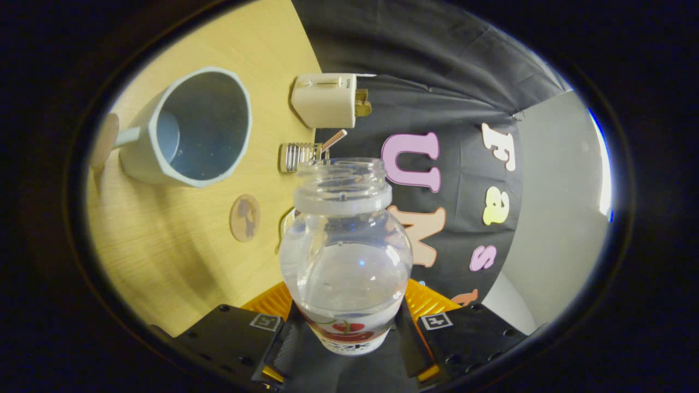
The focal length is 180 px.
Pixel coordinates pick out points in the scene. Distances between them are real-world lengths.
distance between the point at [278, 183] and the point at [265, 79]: 27 cm
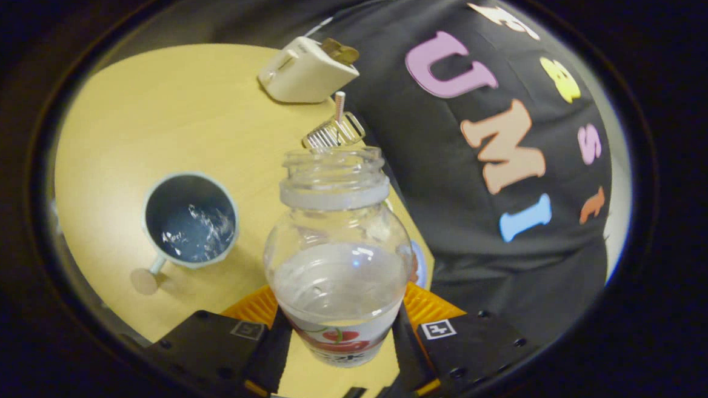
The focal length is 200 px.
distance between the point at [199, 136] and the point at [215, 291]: 24 cm
